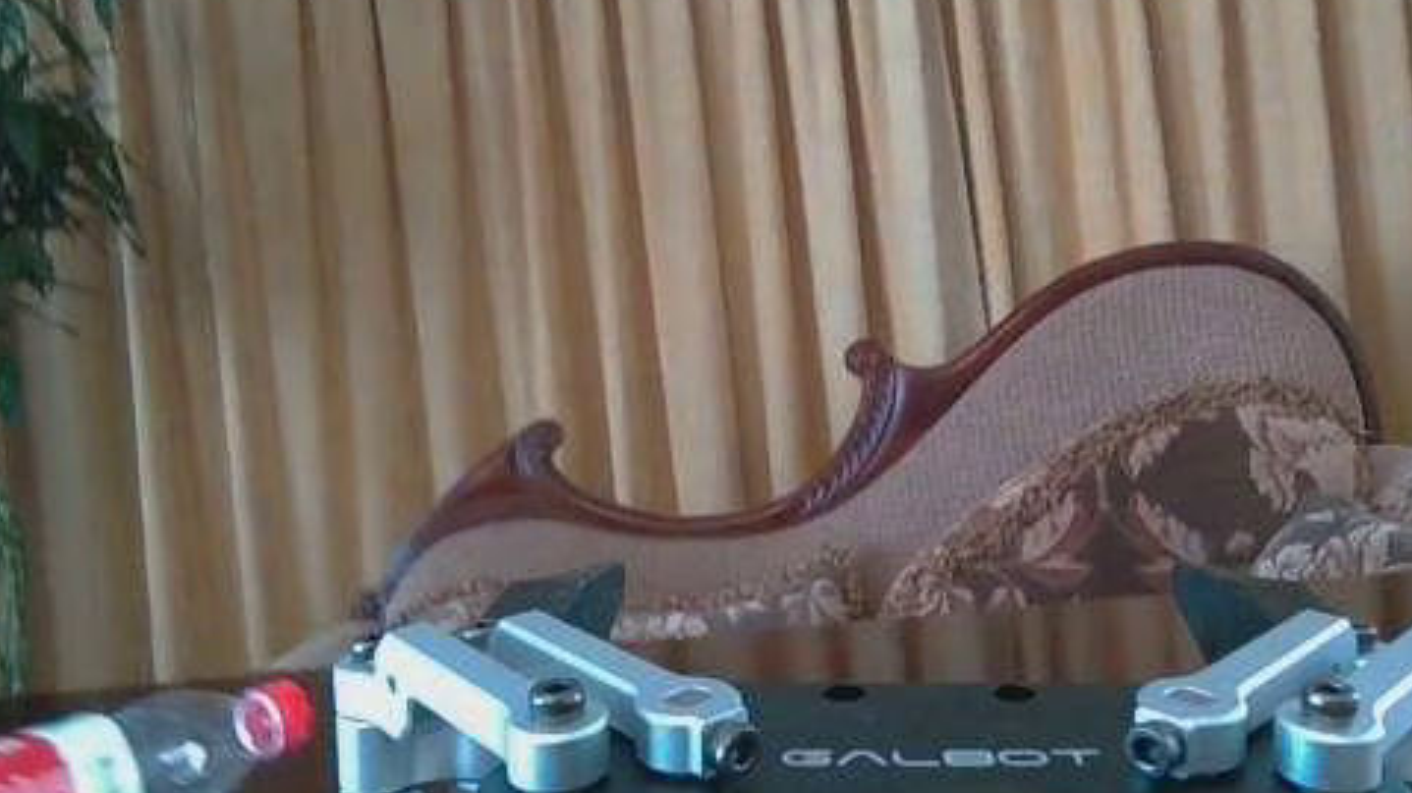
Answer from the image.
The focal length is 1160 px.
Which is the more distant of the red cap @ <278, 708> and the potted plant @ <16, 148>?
The potted plant is more distant.
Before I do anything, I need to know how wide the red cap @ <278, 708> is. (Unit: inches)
Around 1.3 in across.
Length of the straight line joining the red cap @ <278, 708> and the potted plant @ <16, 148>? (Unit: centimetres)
177.9 cm or so.
